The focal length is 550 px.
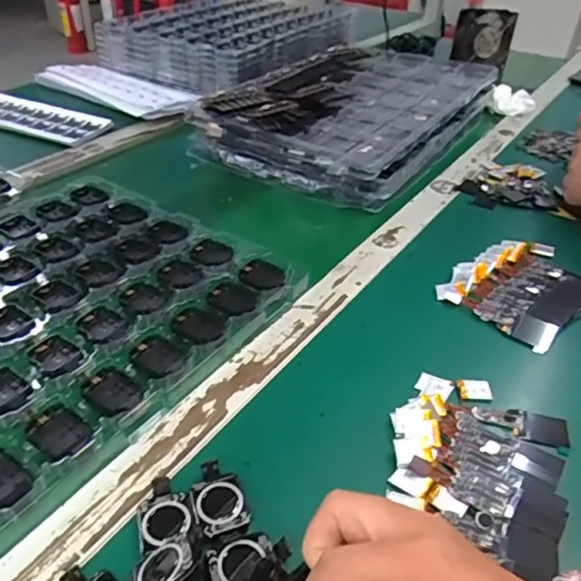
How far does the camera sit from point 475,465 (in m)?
0.37

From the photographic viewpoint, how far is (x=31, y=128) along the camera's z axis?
80.7cm

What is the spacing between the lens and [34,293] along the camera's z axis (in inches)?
19.83

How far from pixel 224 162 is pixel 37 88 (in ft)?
1.54

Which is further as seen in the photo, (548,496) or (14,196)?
(14,196)

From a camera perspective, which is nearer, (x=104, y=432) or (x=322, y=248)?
(x=104, y=432)

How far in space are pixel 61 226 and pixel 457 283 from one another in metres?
0.42

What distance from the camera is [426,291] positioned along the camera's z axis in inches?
21.35

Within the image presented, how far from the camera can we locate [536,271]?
1.847 feet

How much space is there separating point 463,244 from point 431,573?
444 millimetres

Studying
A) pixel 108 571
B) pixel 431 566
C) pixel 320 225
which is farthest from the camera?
pixel 320 225

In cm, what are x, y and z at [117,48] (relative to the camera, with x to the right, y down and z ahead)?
(-33.6, -47.0, 106.1)

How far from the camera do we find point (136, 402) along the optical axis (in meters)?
0.41

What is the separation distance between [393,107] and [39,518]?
725 mm

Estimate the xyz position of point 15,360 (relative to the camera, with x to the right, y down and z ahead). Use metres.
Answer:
(-0.217, 0.055, 0.430)

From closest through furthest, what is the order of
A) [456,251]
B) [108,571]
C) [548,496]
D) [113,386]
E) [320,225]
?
[108,571], [548,496], [113,386], [456,251], [320,225]

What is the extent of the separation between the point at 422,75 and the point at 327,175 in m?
0.38

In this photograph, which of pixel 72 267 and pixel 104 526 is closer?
pixel 104 526

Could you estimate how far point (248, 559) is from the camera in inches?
12.52

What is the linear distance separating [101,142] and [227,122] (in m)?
0.20

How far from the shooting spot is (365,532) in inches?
9.75

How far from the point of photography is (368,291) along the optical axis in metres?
0.54

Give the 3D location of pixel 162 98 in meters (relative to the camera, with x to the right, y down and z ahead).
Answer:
(-0.212, -0.318, 0.904)
